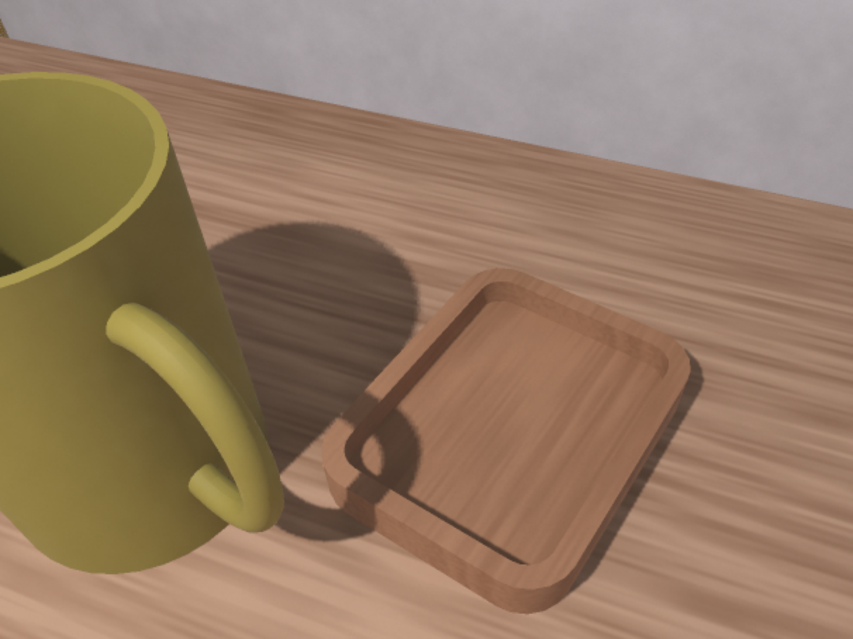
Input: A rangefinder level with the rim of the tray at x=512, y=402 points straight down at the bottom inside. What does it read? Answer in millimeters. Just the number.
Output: 10
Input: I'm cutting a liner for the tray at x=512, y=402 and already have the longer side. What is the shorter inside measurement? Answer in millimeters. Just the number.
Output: 72
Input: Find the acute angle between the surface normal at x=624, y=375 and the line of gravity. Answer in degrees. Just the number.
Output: 0
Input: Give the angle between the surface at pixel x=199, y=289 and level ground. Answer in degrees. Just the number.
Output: 90
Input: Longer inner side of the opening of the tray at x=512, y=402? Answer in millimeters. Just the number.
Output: 95
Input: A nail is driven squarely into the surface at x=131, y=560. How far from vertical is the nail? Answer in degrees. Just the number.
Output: 90
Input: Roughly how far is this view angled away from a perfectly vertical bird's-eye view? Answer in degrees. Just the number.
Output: 44
